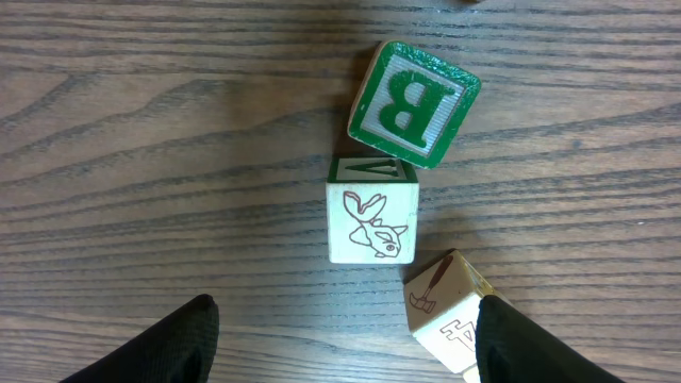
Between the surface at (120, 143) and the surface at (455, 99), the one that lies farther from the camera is the surface at (120, 143).
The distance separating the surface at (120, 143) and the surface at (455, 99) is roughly 13 centimeters.
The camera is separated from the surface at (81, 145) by 14 centimeters.
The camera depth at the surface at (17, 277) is 17 centimeters.
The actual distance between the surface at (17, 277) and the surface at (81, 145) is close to 9 centimeters.
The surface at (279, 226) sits 15 centimeters from the camera.
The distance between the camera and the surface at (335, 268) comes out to 16 centimeters.
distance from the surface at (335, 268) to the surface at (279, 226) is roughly 3 centimeters
